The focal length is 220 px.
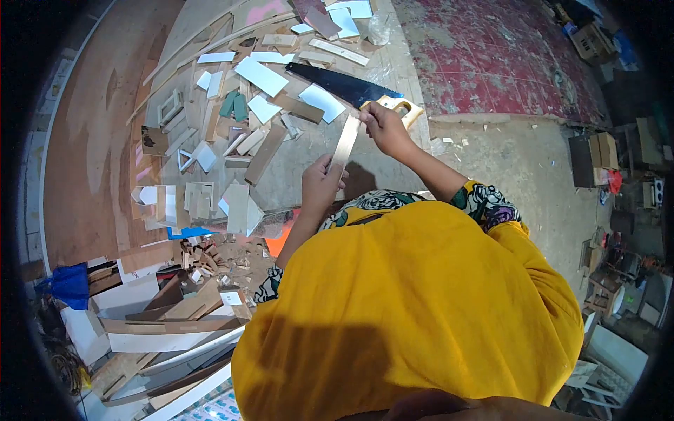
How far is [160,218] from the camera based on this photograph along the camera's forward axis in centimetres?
56.7

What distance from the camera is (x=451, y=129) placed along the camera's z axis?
1165mm

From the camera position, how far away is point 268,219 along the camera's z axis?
66.4 centimetres

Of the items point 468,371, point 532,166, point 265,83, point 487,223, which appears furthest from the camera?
point 532,166

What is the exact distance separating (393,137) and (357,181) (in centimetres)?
23.5

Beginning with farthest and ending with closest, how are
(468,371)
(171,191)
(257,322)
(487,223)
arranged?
(171,191), (487,223), (257,322), (468,371)

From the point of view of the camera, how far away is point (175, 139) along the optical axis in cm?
57.6

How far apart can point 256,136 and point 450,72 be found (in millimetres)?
1237

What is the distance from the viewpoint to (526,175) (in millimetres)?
1195

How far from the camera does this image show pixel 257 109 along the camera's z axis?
0.539 metres

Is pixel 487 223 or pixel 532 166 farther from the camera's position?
pixel 532 166

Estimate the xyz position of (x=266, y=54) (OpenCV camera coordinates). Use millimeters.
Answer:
(-267, -530, 515)

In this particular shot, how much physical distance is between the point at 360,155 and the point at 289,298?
0.421 meters

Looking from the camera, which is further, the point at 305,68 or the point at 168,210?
the point at 168,210

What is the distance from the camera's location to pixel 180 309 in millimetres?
1006

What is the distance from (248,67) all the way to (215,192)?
0.413 m

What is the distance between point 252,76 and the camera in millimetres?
506

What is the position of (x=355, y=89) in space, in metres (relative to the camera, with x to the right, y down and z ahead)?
(0.018, -0.356, 0.525)

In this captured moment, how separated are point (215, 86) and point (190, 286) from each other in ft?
4.405

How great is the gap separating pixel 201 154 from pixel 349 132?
1.727ft

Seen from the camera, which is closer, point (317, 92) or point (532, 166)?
point (317, 92)

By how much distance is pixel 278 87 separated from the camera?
0.501 meters

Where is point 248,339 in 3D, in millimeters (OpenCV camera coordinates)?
(-123, 149, 213)
